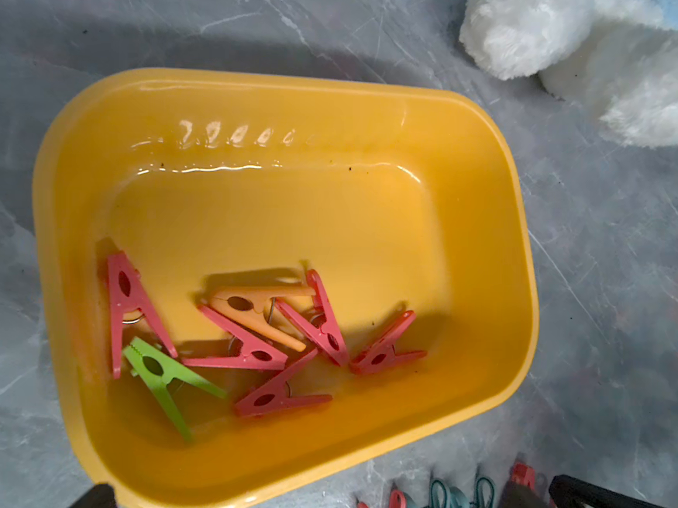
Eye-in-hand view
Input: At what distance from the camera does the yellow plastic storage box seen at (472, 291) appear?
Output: about 0.26 m
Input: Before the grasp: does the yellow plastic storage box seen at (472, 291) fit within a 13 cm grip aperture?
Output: no
